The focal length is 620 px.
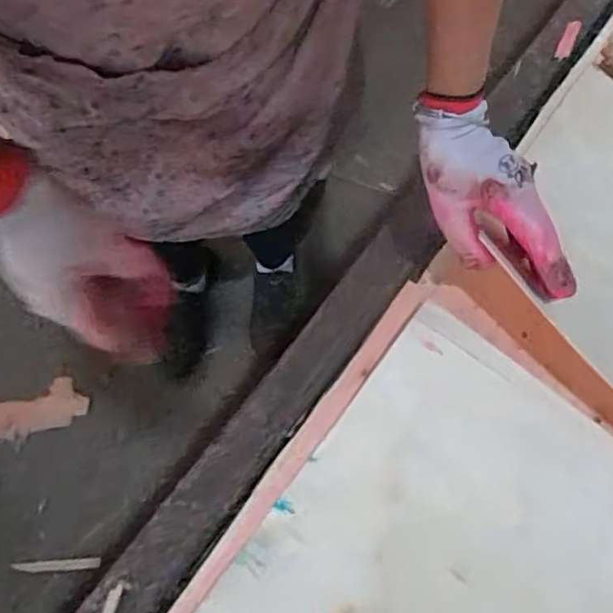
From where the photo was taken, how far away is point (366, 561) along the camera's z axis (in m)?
0.559

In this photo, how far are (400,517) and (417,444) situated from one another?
5.9 centimetres

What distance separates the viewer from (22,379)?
1.396m

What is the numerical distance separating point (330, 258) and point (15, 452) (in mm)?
712

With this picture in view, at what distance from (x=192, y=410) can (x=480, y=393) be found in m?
0.898

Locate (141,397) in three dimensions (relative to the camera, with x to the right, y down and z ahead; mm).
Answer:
(-326, 168, 1381)

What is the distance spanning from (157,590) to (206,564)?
0.047m

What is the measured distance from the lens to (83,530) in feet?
4.209

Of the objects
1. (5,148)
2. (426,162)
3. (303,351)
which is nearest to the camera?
(5,148)

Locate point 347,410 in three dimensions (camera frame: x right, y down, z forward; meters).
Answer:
(0.041, 0.087, 0.589)

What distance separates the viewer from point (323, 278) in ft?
4.419

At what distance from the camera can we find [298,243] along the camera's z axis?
1344 mm

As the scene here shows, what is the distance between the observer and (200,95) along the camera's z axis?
543 mm

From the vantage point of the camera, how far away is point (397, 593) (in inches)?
21.65

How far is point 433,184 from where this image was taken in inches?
19.85

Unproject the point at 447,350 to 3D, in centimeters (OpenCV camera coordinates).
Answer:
(13.3, 3.6, 58.1)

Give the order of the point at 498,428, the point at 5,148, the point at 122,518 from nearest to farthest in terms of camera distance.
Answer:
the point at 5,148 → the point at 498,428 → the point at 122,518

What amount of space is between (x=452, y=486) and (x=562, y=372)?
0.153m

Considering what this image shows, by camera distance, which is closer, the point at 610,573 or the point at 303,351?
the point at 610,573

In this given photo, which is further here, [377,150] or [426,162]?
[377,150]

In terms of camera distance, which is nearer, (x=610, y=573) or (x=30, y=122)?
(x=610, y=573)

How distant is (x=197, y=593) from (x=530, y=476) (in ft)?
0.948

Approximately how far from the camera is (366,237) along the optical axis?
1381 mm
